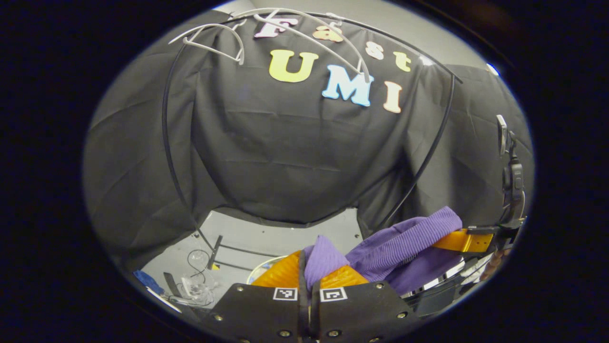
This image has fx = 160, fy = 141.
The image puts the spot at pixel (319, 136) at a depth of 0.907 metres.
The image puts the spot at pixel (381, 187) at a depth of 1.180 metres.
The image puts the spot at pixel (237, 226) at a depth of 1.158 metres.
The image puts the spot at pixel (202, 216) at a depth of 1.077 metres.
